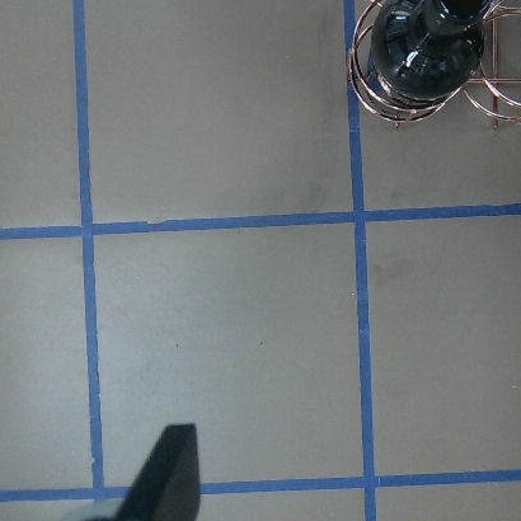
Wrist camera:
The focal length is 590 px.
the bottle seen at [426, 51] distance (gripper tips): 239 mm
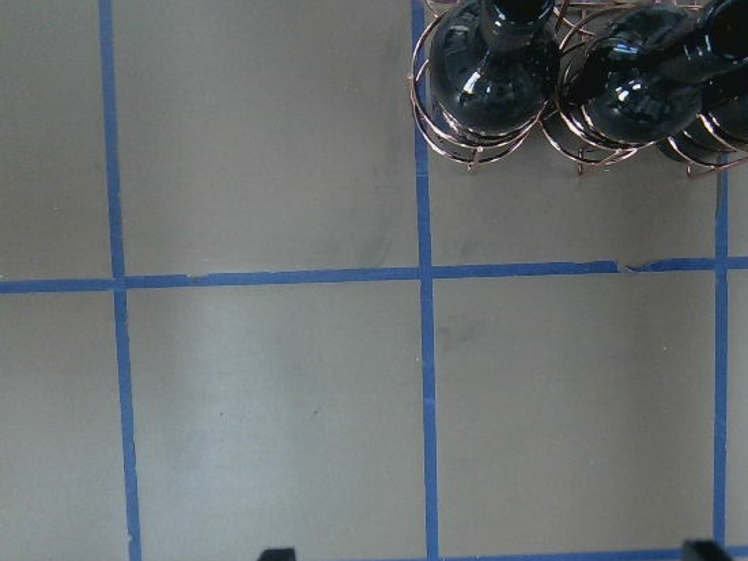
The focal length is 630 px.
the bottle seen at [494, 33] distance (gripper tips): 205 mm
